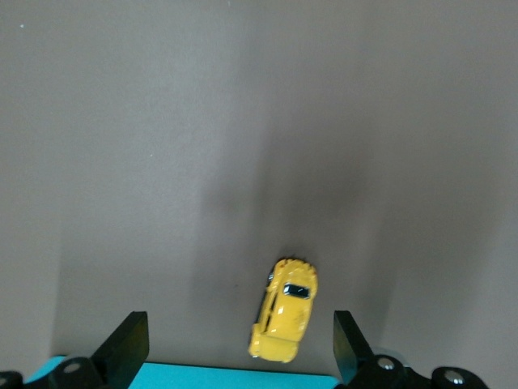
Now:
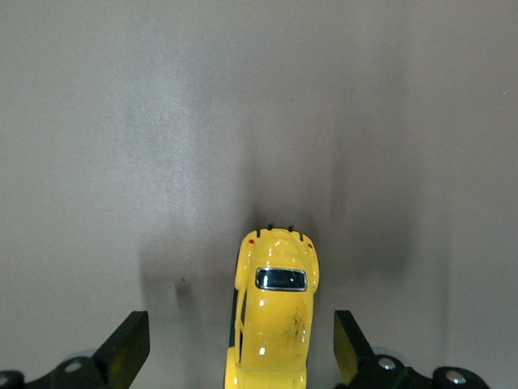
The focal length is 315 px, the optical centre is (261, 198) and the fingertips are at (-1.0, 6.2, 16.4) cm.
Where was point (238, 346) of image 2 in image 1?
[264, 323]
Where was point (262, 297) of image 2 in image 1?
[285, 299]
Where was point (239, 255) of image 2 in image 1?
[273, 273]
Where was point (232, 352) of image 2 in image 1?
[258, 326]
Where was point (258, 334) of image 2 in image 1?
[279, 319]
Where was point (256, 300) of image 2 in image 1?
[282, 300]
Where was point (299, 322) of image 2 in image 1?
[302, 315]
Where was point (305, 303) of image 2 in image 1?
[307, 305]
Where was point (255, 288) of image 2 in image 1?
[282, 294]
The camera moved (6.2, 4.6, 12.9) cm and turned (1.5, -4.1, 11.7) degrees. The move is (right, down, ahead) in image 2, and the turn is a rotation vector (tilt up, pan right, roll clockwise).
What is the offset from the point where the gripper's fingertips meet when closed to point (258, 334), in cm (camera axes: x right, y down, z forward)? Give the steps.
Match in image 1: (279, 319)
Lens distortion: small
Without the rotation = (279, 319) rotated by (-1.5, 4.1, -11.7) degrees = (327, 321)
Shift in x = 327 − 258 = 69 px
Pixels from centre = 327 − 261 = 66 px
Depth = (focal length × move right − pixels from centre × move ahead) ÷ shift = (315 × 6.2 − 66 × 12.9) ÷ 69 = (1953 − 851.4) ÷ 69 = 1101.6 ÷ 69 = 16.0 cm
Right of the camera = (x − centre x) × depth ÷ focal length = (258 − 261) × 16.0 ÷ 315 = -0.2 cm
Down from the camera = (y − centre y) × depth ÷ focal length = (334 − 198) × 16.0 ÷ 315 = 6.9 cm
Offset = (right, down, depth) − fingertips = (-0.2, 6.9, 16.0) − (-1.0, 6.2, 16.4) = (0.8, 0.7, -0.4) cm
Between the fingers? yes
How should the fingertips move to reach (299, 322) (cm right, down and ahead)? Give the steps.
Match in image 1: (302, 315)
Lens distortion: small
Without the rotation = (302, 315) rotated by (-1.5, 4.1, -11.7) degrees = (350, 313)
Shift in x = 350 − 299 = 51 px
Pixels from centre = 350 − 261 = 89 px
Depth = (focal length × move right − pixels from centre × move ahead) ÷ shift = (315 × 6.2 − 89 × 12.9) ÷ 51 = (1953 − 1148.1) ÷ 51 = 804.9 ÷ 51 = 15.8 cm
Right of the camera = (x − centre x) × depth ÷ focal length = (299 − 261) × 15.8 ÷ 315 = 1.9 cm
Down from the camera = (y − centre y) × depth ÷ focal length = (322 − 198) × 15.8 ÷ 315 = 6.2 cm
Offset = (right, down, depth) − fingertips = (1.9, 6.2, 15.8) − (-1.0, 6.2, 16.4) = (2.9, 0.0, -0.6) cm
Between the fingers? maybe
